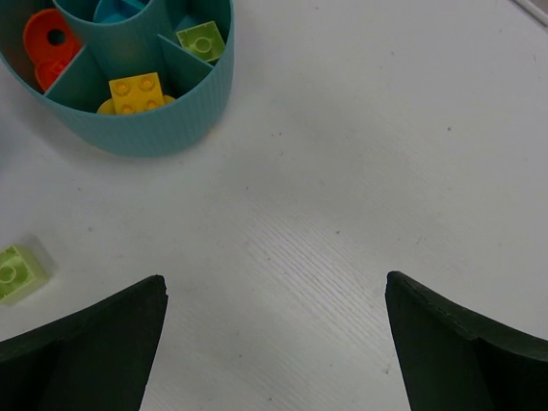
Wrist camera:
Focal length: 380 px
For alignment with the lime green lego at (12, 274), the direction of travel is left.
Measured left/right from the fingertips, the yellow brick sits 9.3cm left.
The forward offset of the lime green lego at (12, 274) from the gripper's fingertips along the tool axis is 7.2cm.
